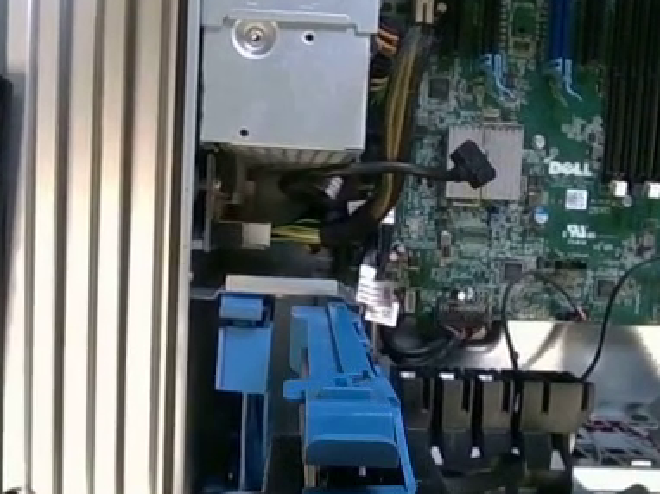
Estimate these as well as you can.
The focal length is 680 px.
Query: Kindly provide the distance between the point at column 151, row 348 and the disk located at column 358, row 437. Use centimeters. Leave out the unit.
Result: 33.8
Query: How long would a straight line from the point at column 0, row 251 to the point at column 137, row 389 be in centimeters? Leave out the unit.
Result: 12.2
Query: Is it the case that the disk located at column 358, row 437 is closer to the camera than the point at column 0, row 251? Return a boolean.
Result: true
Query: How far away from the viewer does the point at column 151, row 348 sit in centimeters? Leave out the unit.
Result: 42.9
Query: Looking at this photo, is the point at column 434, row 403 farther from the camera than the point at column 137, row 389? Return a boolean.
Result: false
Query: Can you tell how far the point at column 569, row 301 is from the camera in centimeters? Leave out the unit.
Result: 41.8
